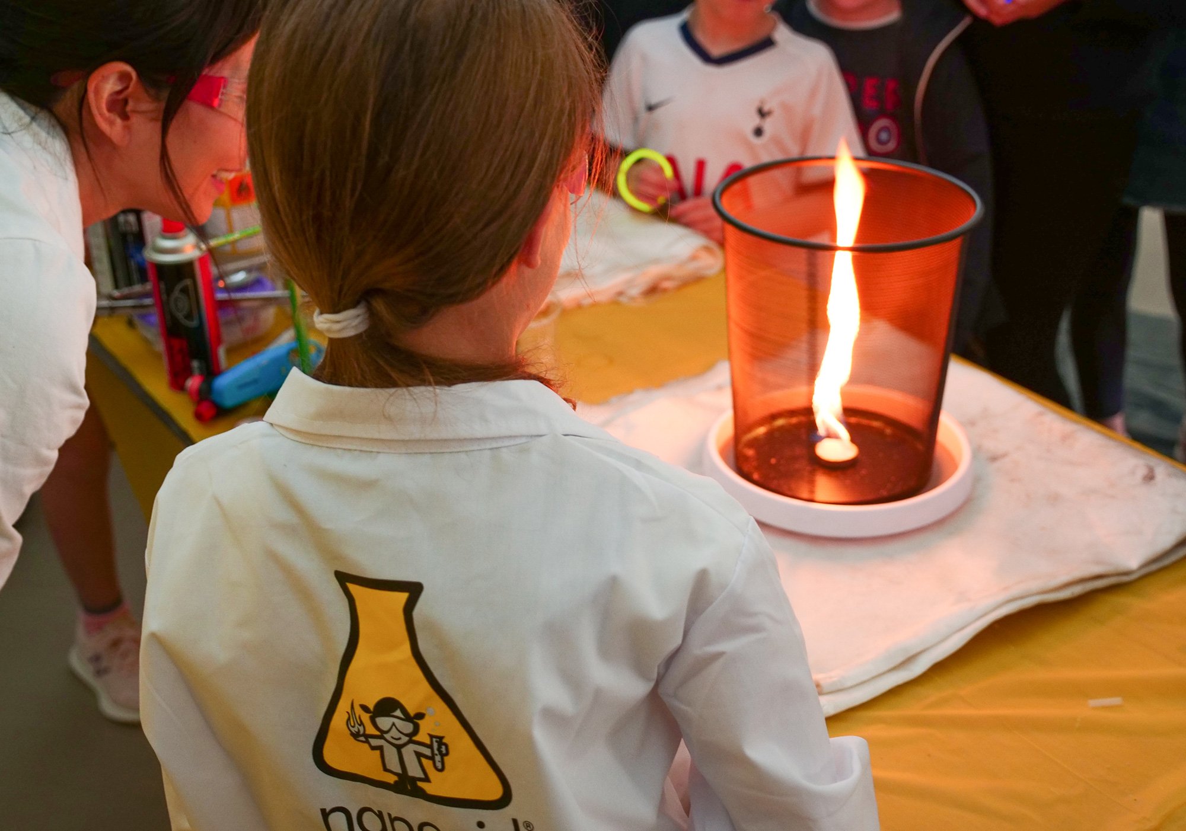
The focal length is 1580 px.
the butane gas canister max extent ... 0.18 m.
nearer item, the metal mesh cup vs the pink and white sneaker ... The metal mesh cup.
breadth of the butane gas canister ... 0.06 m.
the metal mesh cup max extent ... 0.35 m.
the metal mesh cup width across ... 0.22 m.
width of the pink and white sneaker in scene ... 0.09 m.
